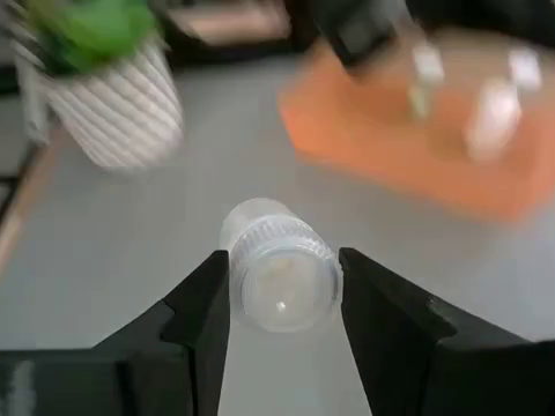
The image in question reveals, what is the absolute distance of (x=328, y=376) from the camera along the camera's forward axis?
254 millimetres

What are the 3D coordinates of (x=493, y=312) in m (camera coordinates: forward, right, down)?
(0.262, 0.146, 0.071)

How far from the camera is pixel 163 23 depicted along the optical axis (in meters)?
0.48

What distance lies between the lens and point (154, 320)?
6.5 cm

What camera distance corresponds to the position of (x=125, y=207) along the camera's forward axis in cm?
37.2

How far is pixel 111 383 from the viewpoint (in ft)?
0.11

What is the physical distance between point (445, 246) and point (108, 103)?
0.32 meters

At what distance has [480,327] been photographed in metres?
0.07

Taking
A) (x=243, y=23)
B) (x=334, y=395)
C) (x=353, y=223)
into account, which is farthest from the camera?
(x=243, y=23)

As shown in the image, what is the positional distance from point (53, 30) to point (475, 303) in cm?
41.1

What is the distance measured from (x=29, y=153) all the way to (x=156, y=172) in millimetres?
184

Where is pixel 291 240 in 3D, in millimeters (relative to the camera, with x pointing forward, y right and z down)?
(96, 3, 8)

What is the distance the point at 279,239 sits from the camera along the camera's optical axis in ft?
0.31

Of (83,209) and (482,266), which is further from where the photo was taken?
(83,209)

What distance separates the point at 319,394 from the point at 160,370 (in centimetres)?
23.2

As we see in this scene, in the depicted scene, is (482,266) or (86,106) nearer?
(482,266)

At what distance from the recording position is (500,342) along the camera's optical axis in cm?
5.9

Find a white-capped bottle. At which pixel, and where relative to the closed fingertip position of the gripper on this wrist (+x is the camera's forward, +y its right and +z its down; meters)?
(279, 275), offset (-0.014, -0.004, 0.000)
